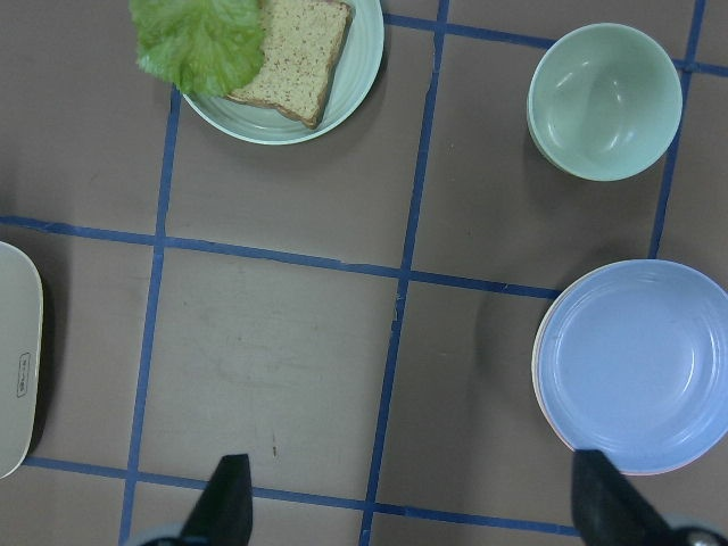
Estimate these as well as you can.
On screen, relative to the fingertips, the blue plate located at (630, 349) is higher.
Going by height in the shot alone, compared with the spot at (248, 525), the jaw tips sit higher.
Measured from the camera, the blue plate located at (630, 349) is 52.3 cm away.
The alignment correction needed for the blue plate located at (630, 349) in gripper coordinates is 25.0 cm to the right and 5.5 cm down.
